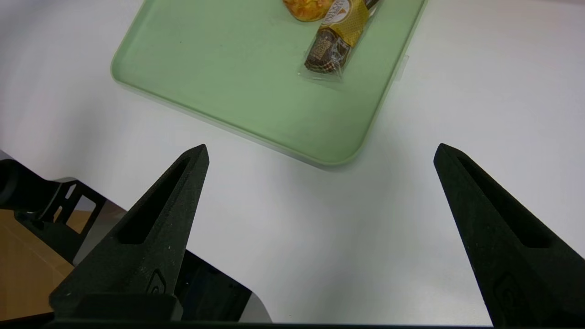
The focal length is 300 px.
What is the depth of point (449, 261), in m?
0.248
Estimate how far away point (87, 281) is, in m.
0.060
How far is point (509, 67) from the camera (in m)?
0.271
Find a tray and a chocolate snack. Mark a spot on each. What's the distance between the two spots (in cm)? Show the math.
Tray: at (210, 54), depth ~ 38.1 cm
Chocolate snack: at (340, 31), depth ~ 29.7 cm
Difference across the image ~ 15.5 cm
Depth difference = 38.1 - 29.7 = 8.4 cm
Distance = sqrt(difference across the image**2 + depth difference**2) = sqrt(15.5**2 + 8.4**2) = 17.6 cm
